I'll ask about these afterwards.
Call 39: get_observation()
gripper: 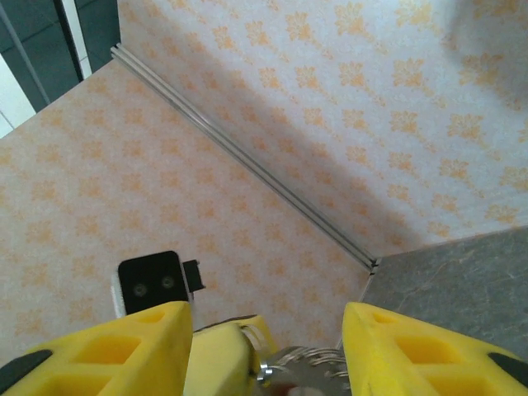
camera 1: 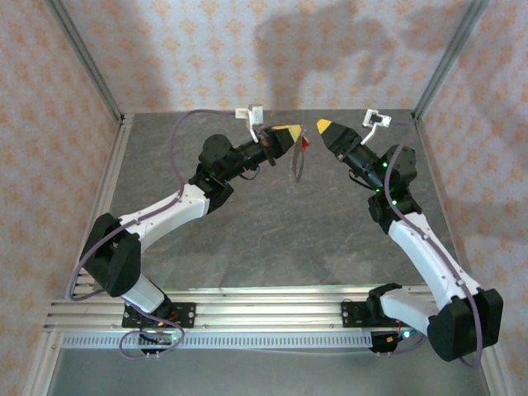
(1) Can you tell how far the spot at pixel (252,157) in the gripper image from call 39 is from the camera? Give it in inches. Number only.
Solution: 36.3
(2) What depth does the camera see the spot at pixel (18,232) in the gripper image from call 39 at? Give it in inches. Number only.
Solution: 27.4
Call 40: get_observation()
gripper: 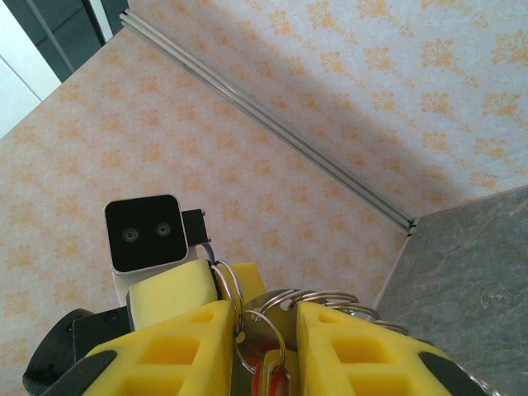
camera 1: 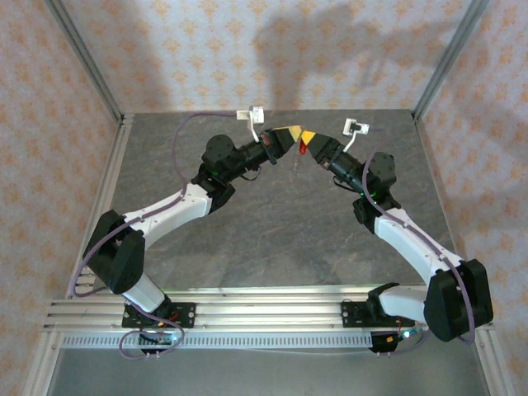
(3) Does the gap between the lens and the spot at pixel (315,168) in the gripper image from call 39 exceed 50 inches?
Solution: nope
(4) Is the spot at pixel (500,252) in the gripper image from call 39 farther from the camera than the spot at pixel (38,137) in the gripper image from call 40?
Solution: nope
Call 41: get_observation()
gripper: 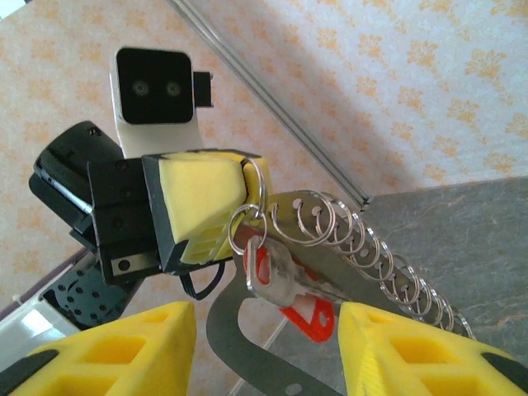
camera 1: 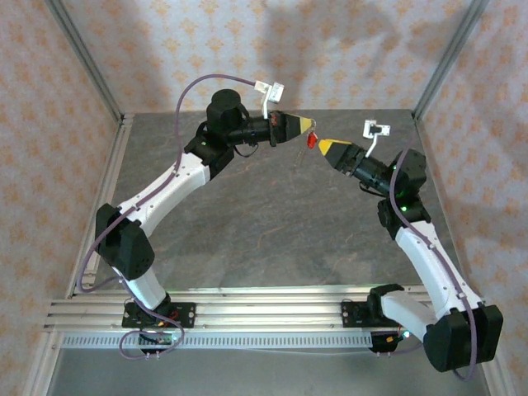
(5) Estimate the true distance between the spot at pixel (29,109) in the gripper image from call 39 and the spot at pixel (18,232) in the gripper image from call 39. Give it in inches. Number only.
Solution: 89.7
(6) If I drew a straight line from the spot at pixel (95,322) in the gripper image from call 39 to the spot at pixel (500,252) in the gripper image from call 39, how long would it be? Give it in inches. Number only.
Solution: 32.2
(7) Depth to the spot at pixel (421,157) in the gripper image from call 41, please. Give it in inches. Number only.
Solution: 28.0
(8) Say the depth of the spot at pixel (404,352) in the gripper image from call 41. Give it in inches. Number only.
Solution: 2.8
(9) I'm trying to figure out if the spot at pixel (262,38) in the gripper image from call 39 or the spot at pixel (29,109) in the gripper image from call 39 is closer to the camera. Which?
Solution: spot at pixel (262,38) in the gripper image from call 39
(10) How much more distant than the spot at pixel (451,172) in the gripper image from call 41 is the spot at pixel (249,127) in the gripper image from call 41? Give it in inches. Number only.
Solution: 8.1
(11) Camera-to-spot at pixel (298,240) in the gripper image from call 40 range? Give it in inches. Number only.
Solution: 32.7
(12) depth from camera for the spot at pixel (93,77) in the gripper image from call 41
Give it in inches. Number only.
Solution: 29.6
